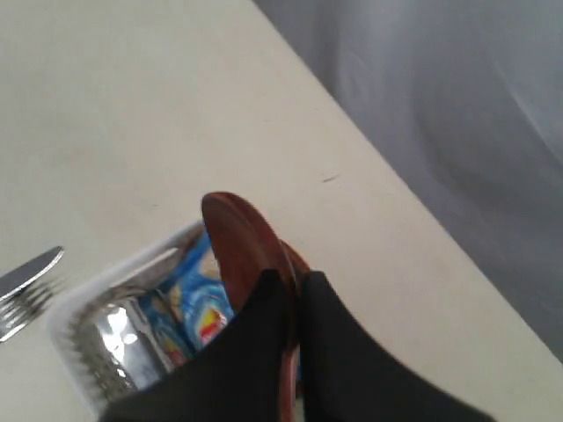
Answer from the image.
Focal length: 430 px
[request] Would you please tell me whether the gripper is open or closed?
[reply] Closed on an object
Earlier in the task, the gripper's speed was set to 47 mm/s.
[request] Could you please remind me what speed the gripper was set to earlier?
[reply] 47 mm/s
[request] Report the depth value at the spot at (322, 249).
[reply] 43.5 centimeters
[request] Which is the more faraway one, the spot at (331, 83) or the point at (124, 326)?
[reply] The spot at (331, 83)
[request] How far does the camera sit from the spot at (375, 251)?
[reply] 45.0 centimeters
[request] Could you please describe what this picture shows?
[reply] A dark gripper holds a rounded reddish-brown object above a pale container with a silvery item and colourful blue items in it, on a cream surface with a fork at the left.
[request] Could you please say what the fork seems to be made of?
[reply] The fork seems to be made of metal.
